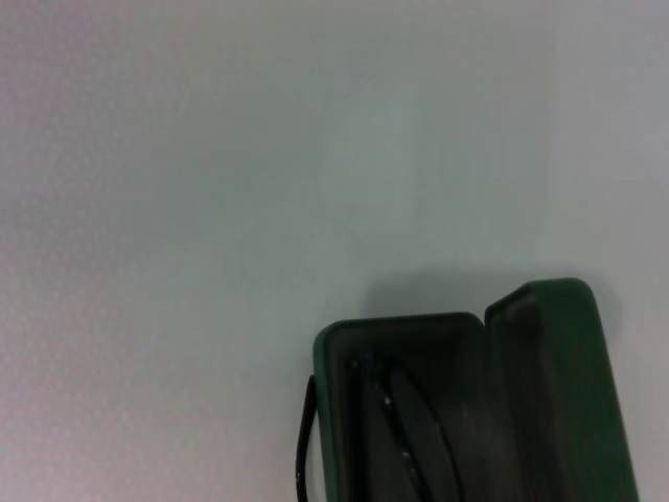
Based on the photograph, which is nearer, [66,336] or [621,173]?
[66,336]

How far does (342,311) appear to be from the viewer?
0.743 ft

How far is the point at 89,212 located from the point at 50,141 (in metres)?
0.03

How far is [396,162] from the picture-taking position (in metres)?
0.25

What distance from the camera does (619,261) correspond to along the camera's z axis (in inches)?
10.35

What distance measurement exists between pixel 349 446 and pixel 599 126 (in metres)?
0.18

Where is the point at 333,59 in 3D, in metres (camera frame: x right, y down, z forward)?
(-0.003, -0.076, 0.251)

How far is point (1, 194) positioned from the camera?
208mm

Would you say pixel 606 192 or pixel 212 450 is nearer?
pixel 212 450

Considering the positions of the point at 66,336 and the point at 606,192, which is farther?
the point at 606,192

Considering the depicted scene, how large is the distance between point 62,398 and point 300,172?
110mm

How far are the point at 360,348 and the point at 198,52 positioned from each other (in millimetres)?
126

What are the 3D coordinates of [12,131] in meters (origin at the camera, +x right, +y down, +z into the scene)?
(-0.110, -0.040, 0.213)

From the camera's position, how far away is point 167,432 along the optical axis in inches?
7.96

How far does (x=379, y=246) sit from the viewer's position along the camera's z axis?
23.6 cm

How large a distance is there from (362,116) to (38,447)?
15.9 cm

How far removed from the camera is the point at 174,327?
0.690 ft

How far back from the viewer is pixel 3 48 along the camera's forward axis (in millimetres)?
218

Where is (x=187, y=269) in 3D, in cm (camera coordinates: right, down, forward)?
(-5.3, 0.6, 21.6)

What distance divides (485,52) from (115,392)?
19.9 cm

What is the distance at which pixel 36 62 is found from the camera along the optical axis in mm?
220
